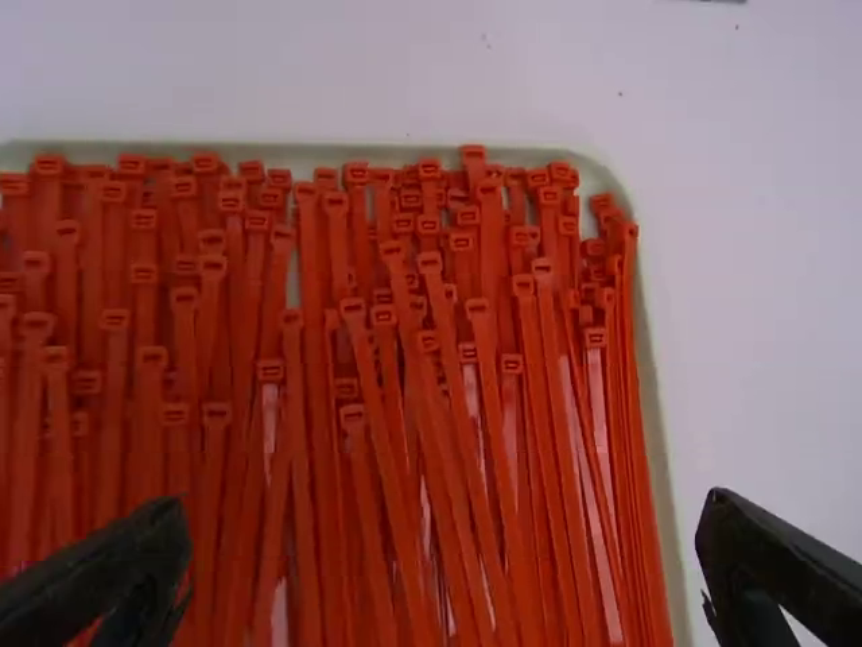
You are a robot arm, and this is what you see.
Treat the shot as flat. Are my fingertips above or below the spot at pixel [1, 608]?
Above.
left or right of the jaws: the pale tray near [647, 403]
Right.
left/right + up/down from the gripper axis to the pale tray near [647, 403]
Right by 8.4 cm and down by 5.1 cm.
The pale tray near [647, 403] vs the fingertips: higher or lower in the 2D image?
Higher.
